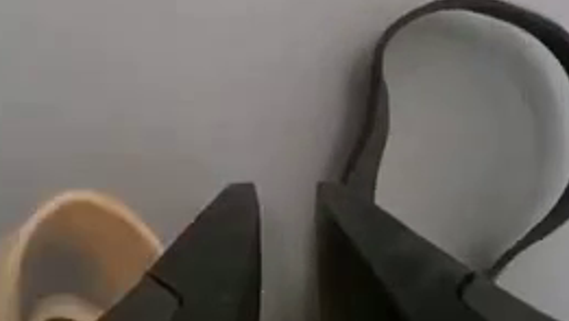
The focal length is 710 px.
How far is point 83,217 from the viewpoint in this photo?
0.436 feet

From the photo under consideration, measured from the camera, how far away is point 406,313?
71 millimetres

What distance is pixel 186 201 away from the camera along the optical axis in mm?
142

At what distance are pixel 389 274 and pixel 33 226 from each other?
0.078 metres

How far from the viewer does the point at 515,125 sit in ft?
0.514

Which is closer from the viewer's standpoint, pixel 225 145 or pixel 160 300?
pixel 160 300

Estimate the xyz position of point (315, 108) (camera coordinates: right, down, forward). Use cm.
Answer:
(0.6, -1.1, 14.8)

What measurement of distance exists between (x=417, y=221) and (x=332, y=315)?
0.058 meters

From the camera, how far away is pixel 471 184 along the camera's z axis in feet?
0.506

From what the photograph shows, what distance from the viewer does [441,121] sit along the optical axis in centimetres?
15.3

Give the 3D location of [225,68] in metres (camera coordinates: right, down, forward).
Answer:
(-0.012, -0.019, 0.144)

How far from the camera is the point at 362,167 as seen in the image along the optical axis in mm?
148

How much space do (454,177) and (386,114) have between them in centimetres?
2.0

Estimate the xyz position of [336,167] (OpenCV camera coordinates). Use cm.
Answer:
(1.0, 0.1, 14.8)

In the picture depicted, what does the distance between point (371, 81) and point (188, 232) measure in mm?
73

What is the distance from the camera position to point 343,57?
0.489ft

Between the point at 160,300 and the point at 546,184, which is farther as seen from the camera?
the point at 546,184

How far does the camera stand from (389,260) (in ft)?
0.266

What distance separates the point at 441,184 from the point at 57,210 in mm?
78

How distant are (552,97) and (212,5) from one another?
7.6cm
